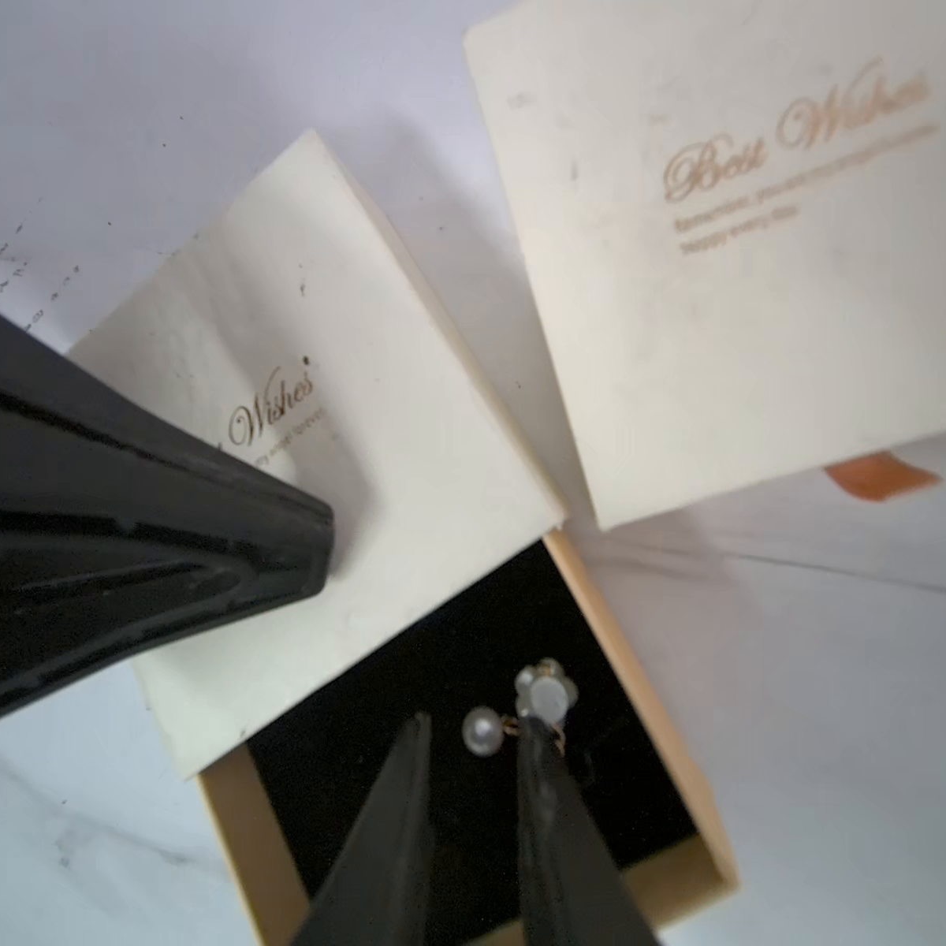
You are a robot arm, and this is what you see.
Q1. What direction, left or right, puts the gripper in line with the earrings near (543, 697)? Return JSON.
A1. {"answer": "right"}

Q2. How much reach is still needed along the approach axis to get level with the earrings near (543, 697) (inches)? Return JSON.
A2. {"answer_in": 0.3}

